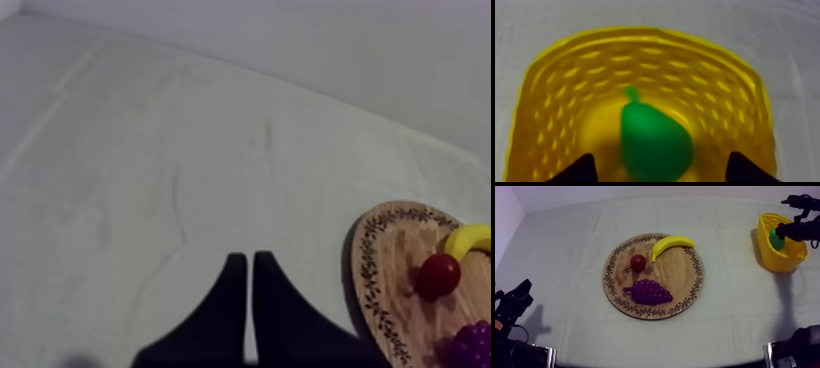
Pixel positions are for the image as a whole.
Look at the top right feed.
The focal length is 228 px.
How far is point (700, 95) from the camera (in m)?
0.22
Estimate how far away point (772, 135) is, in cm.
15.5
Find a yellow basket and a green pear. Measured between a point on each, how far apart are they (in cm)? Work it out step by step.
Yellow basket: at (642, 36), depth ~ 16.3 cm
Green pear: at (654, 145), depth ~ 22.4 cm
Gap in the image plane ~ 9.1 cm
Depth gap = 22.4 - 16.3 = 6.1 cm
Total distance = sqrt(gap in the image plane**2 + depth gap**2) = sqrt(9.1**2 + 6.1**2) = 11.0 cm
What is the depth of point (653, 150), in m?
0.22
